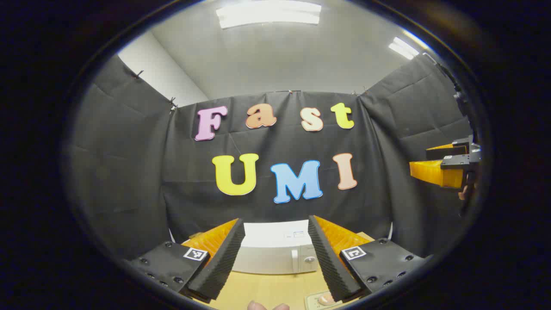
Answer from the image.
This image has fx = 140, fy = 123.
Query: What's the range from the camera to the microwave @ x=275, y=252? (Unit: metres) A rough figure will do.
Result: Approx. 0.47 metres.
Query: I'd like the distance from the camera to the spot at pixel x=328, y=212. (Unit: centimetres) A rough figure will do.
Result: Approx. 96 centimetres.
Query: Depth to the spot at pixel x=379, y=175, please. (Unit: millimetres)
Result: Approx. 919 millimetres.
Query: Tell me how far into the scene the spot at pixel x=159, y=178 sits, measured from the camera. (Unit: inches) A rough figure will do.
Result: Approx. 32 inches.
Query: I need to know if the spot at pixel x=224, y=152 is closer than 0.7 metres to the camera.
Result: No.
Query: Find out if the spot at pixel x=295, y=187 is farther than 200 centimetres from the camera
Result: No.
